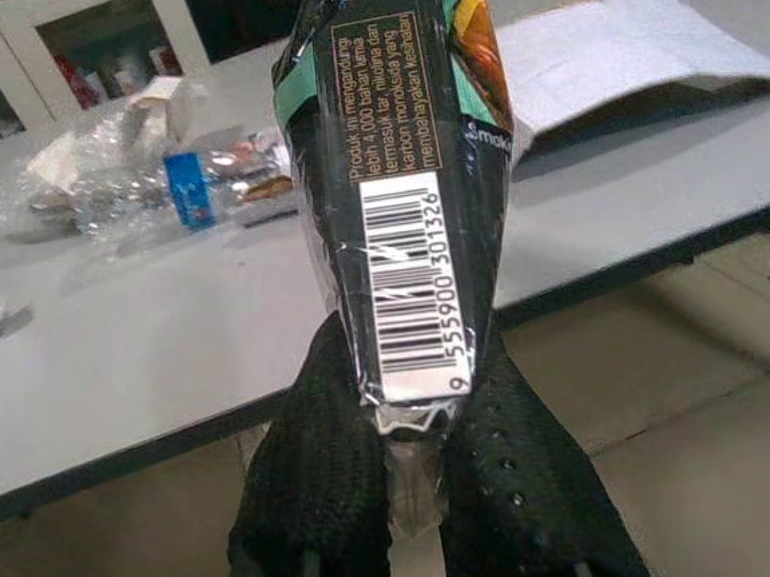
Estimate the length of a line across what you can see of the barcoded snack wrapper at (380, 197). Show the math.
True size: about 2.9 cm
Edges: (308, 213), (508, 171)
Apparent size = sqrt((508 - 308)^2 + (213 - 171)^2) = 204 px
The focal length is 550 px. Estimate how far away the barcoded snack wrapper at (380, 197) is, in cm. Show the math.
Distance from the camera = focal length * true size / apparent size = 550 * 2.9 / 204 = 7.8 cm
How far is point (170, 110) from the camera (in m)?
0.399
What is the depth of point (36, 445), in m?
0.254
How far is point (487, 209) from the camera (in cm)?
7.3
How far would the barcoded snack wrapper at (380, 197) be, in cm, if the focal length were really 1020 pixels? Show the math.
Distance from the camera = focal length * true size / apparent size = 1020 * 2.9 / 204 = 14.5 cm
